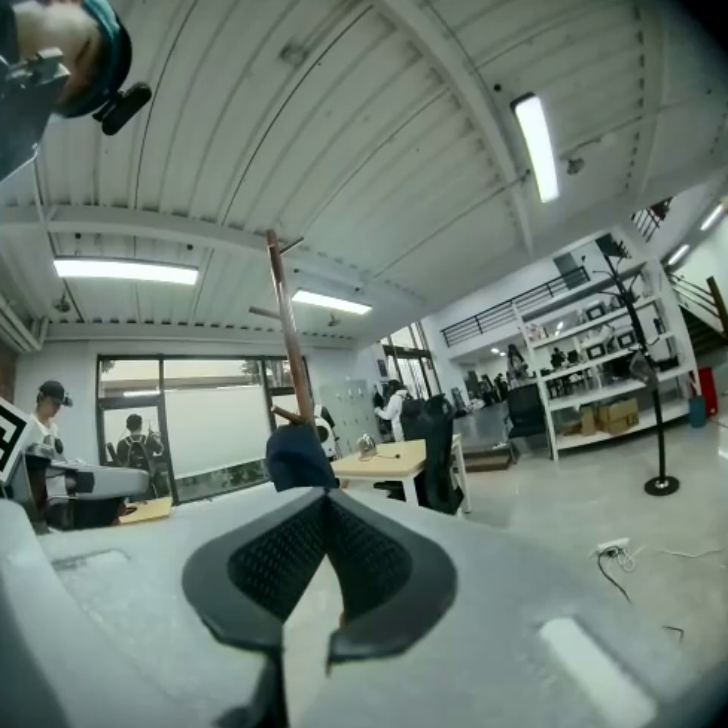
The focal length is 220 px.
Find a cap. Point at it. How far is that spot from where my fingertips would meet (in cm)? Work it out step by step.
Where the fingertips would meet: at (318, 483), depth ≈ 10.7 cm
Cap: at (298, 457), depth ≈ 40.8 cm
Ahead = object depth - fingertip depth = 40.8 - 10.7 = 30.1 cm
Right of the fingertips ≈ -5.8 cm
Down from the fingertips ≈ 9.9 cm
Distance = √(ahead² + right² + down²) = √(30.1² + (-5.8)² + 9.9²) = 32.2 cm
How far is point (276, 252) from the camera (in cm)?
51.8
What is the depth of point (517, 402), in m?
2.548
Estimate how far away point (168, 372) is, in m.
2.901
